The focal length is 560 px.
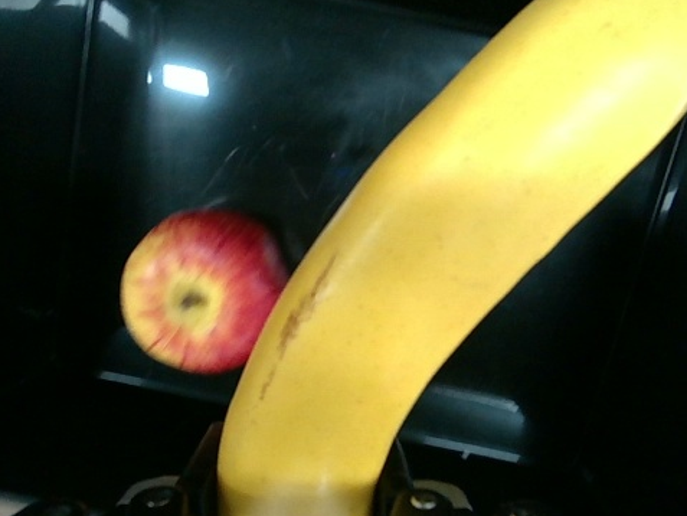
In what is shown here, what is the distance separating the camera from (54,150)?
10.74 inches

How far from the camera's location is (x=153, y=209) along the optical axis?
0.292 meters

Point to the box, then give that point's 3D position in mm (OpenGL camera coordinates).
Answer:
(2, 202), at (-150, 24, -243)

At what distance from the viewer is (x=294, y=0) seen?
0.893 ft

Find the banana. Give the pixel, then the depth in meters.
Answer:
(448, 276), 0.108 meters

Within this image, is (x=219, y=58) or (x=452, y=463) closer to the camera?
(x=219, y=58)

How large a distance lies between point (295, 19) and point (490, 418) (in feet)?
0.761

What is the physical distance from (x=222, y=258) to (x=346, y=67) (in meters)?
0.117

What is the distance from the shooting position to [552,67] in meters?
0.101

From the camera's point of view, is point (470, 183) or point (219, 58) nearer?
point (470, 183)

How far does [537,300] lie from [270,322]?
209 mm

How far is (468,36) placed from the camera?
27.3 cm

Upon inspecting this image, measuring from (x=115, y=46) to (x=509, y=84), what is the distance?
24.0cm

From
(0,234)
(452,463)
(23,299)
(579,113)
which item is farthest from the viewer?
(452,463)

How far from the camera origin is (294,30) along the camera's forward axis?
275 millimetres

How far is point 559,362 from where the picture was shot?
30.1cm

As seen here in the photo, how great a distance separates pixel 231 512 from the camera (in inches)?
5.06

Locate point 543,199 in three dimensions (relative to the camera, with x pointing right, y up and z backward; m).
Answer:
(0.037, 0.011, -0.104)

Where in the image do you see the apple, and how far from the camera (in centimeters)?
(200,293), 23.1 centimeters

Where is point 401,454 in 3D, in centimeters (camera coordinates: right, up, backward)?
(1.5, -5.0, -14.1)
